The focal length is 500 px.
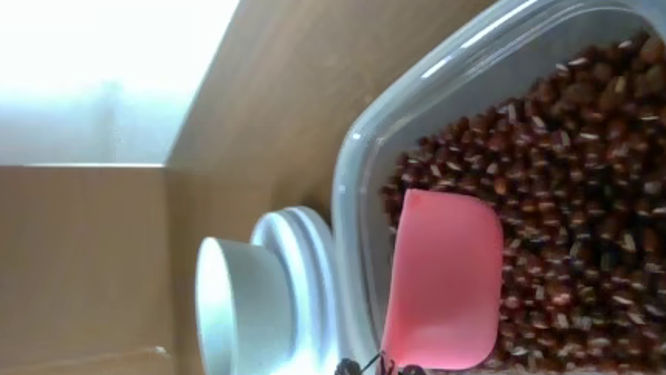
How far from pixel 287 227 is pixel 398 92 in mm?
222

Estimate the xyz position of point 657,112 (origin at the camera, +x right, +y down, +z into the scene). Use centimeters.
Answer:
(8.2, -1.9, 11.9)

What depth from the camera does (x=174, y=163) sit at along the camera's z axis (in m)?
1.104

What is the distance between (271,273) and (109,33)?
49.2 centimetres

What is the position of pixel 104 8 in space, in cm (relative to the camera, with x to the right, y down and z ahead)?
(-27.4, -21.6, 65.0)

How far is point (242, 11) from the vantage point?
628mm

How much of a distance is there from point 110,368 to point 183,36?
0.724 metres

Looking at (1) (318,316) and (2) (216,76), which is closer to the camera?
(1) (318,316)

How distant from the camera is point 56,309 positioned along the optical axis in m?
1.071

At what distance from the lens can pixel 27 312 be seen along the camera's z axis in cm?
105.3

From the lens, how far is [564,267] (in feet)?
0.481

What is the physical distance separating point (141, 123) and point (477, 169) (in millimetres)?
912

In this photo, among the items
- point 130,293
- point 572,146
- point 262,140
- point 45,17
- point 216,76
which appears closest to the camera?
point 572,146

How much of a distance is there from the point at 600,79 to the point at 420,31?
0.173 meters

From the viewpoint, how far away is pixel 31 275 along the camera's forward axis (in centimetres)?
107.4

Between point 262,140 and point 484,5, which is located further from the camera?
point 262,140

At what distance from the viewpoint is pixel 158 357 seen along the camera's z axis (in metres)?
1.111

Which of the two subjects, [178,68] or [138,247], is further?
[138,247]

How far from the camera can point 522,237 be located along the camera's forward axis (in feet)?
0.524

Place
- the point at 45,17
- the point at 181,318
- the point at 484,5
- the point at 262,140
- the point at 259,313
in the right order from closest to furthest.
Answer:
the point at 484,5 < the point at 259,313 < the point at 262,140 < the point at 45,17 < the point at 181,318

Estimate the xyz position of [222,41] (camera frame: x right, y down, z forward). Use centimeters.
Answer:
(-14.9, -20.0, 71.8)

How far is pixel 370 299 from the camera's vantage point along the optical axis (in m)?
0.208

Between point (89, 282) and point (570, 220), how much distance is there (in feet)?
3.732
